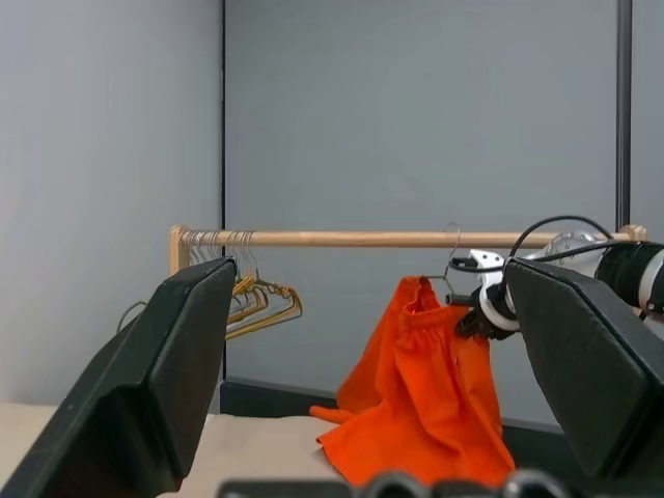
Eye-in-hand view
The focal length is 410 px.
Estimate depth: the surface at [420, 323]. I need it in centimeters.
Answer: The surface at [420, 323] sits 63.2 centimeters from the camera.
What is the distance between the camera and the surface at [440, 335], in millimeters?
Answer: The depth of the surface at [440, 335] is 613 millimeters.
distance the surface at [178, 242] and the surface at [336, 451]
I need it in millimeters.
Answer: Measured in 3D, the distance from the surface at [178, 242] to the surface at [336, 451] is 460 millimeters.
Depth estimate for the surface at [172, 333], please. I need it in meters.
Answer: The range from the camera to the surface at [172, 333] is 0.068 meters.
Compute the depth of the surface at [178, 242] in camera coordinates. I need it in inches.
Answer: Along the camera's viewing axis, the surface at [178, 242] is 30.1 inches out.
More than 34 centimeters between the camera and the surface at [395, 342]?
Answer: Yes
